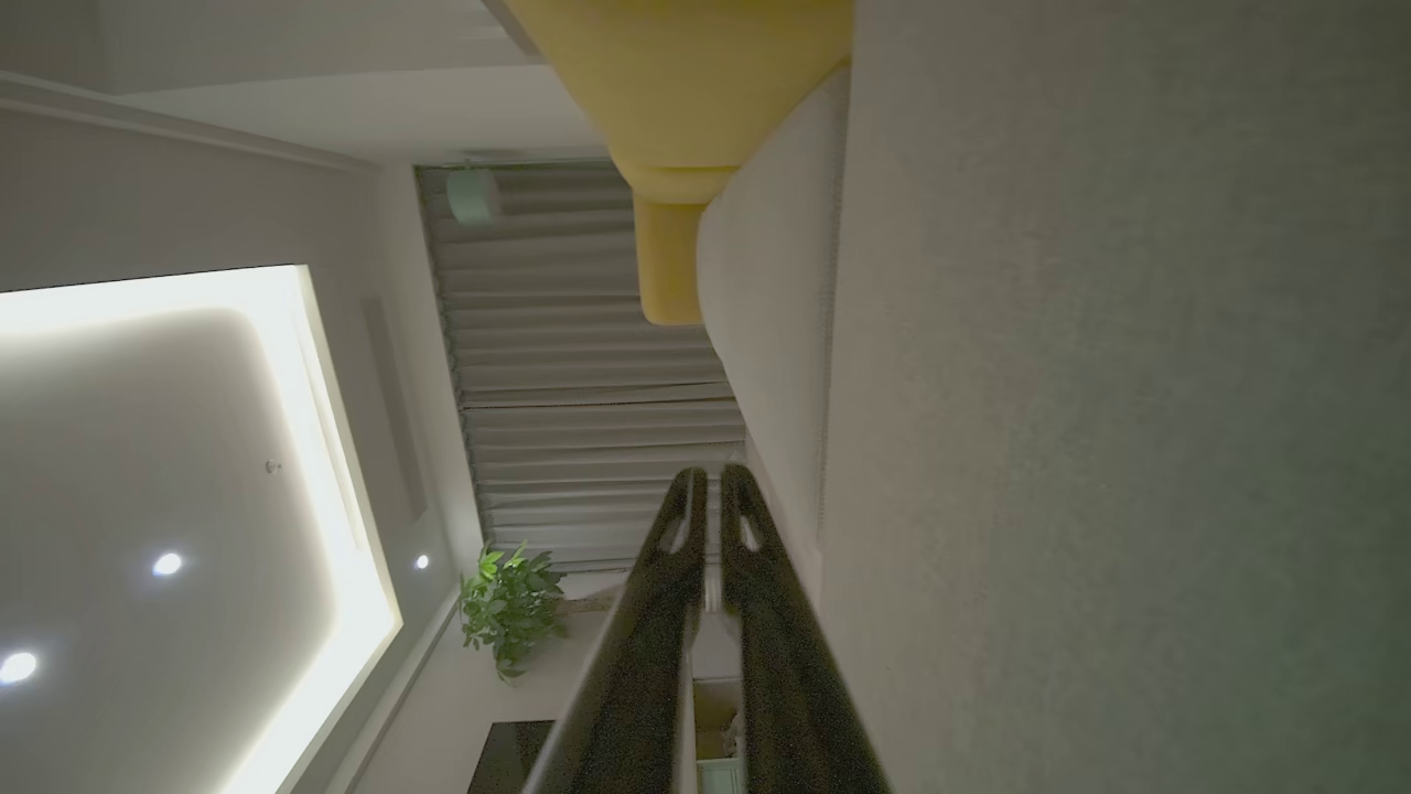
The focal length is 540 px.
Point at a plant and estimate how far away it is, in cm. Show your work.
Pixel: (507, 601)
Opposite edges: (464, 643), (551, 569)
Span in pixels = √((551 - 464)² + (643 - 569)²) = 114 px
True span ≈ 74.3 cm
Distance = focal length · true span / span in pixels = 540 · 74.3 / 114 = 351.9 cm
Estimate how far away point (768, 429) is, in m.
0.79
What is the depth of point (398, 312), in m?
3.68
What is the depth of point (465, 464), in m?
4.08
